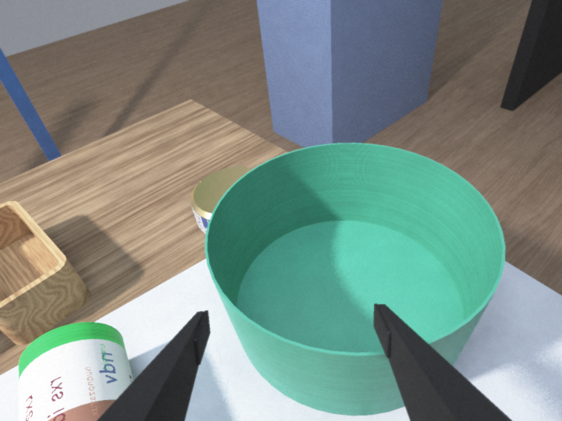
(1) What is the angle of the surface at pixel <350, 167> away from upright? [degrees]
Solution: 3
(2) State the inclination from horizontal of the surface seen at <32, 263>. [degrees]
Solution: 0
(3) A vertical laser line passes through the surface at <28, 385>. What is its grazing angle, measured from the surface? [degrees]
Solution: 58
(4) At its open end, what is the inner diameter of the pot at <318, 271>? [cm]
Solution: 19.1
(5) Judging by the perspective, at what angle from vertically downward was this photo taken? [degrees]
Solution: 48
